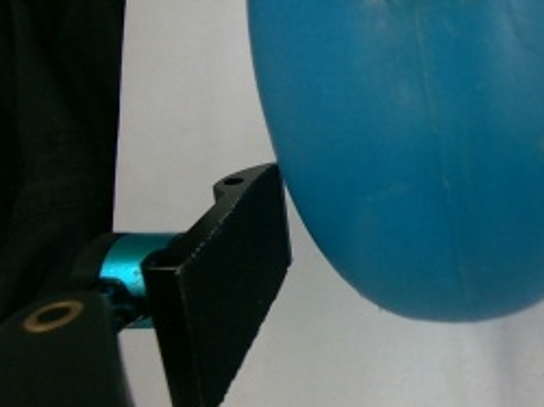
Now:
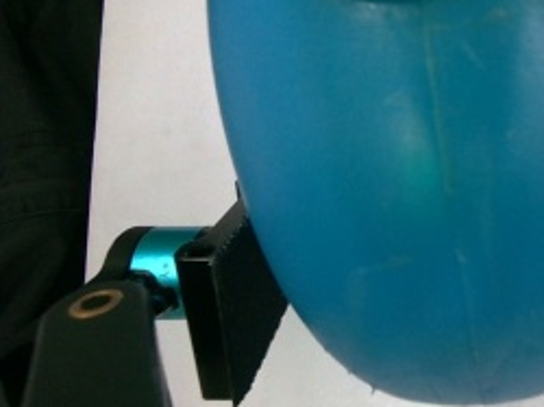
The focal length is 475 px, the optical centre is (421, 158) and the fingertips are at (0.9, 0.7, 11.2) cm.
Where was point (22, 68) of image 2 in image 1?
[49, 72]
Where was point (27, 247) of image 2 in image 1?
[55, 238]
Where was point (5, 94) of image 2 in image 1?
[34, 97]
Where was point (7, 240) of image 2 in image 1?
[37, 231]
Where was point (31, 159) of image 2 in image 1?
[58, 157]
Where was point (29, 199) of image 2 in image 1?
[57, 193]
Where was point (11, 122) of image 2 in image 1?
[40, 122]
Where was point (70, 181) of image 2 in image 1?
[95, 177]
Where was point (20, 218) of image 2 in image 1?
[48, 211]
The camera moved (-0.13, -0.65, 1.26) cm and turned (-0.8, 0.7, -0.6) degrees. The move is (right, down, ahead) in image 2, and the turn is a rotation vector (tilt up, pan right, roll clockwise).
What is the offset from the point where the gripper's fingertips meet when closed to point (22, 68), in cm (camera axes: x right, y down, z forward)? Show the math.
Match in image 1: (49, 72)
Lens distortion: small, but the shift is too small to rely on once the turn is undone
Depth by eye ~ 24.5 cm
Right of the camera ~ -20.8 cm
Down from the camera ~ -4.7 cm
Offset = (right, down, depth) - fingertips = (-20.8, -4.7, 24.5) - (0.9, 0.7, 11.2) = (-21.7, -5.4, 13.3) cm
Between the fingers? no
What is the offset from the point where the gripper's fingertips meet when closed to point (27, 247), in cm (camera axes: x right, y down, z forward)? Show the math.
Match in image 1: (55, 238)
Lens distortion: small
With the camera's turn undone = (55, 238) rotated by (0.8, -0.7, 0.6) degrees = (46, 228)
Shift in x = 46 - 27 = 19 px
Pixels from centre = 46 - 421 = -375 px
Depth = (focal length * move right - pixels from centre * move ahead) / shift = (475 * (-0.13) - (-375) * 1.26) / 19 = (-61.75 - (-472.5)) / 19 = 410.75 / 19 = 21.6 cm
Right of the camera ~ -18.2 cm
Down from the camera ~ 4.1 cm
Offset = (right, down, depth) - fingertips = (-18.2, 4.1, 21.6) - (0.9, 0.7, 11.2) = (-19.1, 3.4, 10.4) cm
Between the fingers? no
